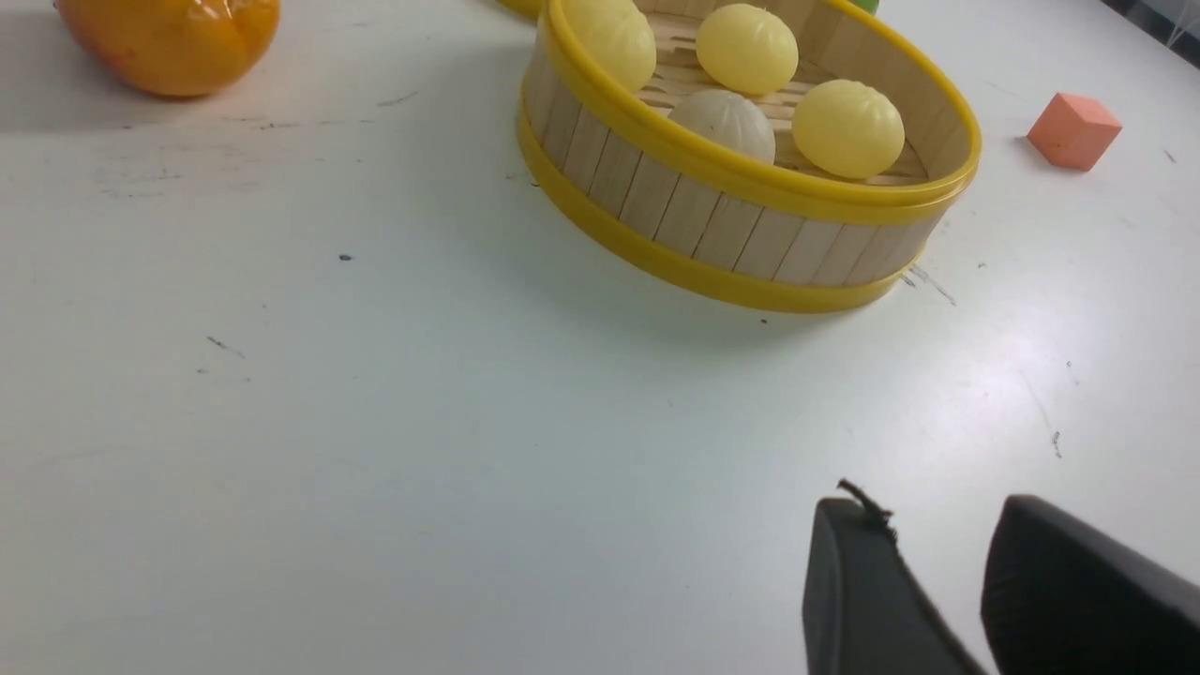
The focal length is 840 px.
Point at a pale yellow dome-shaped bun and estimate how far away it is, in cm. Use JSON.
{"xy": [847, 125], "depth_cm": 40.7}
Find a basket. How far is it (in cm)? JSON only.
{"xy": [781, 237], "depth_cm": 35.4}
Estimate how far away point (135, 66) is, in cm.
33.3
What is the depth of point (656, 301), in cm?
36.4
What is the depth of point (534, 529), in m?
0.27
